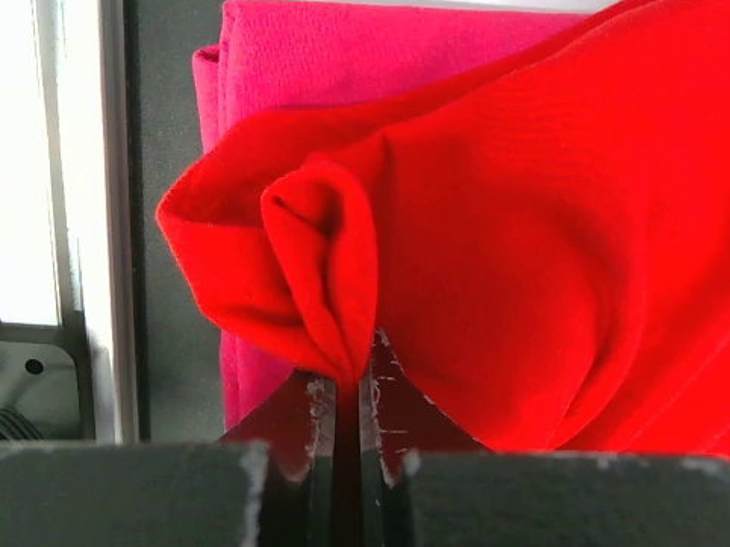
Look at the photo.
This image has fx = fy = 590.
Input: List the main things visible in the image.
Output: Red fabric, folded magenta cloth, gripper jaws, dark grey surface, silvery metal edge
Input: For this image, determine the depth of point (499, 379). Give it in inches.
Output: 6.1 inches
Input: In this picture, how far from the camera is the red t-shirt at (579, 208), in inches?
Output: 6.1 inches
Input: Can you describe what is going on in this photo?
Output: A gripper at the bottom of the view is pinching a bunched-up fold of bright red fabric. A folded magenta cloth lies beneath it on a dark grey surface. A silvery metal edge runs along the left side.
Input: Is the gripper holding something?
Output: Yes, it is pinching a fold of red fabric.
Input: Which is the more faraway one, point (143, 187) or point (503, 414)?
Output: point (143, 187)
